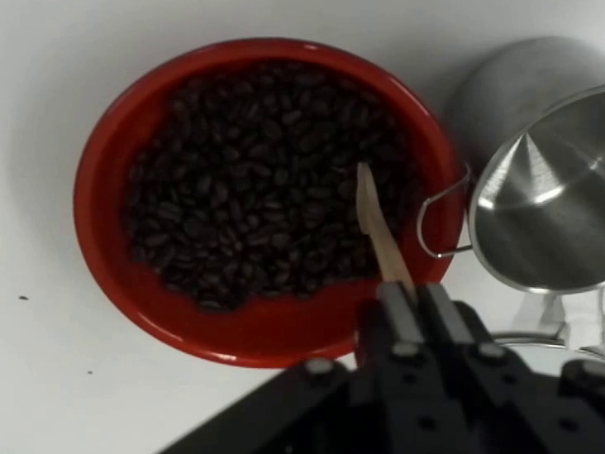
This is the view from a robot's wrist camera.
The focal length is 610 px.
What is the distance between the camera and point (155, 297)?
A: 281 millimetres B: 59 millimetres C: 611 millimetres D: 129 millimetres
A
How far back from the lens is the dark beans at (256, 180)?
A: 171 millimetres B: 276 millimetres C: 105 millimetres D: 65 millimetres
B
how far between point (157, 305) and the orange bowl at (264, 331)
A: 438 millimetres B: 54 millimetres C: 108 millimetres D: 218 millimetres
B
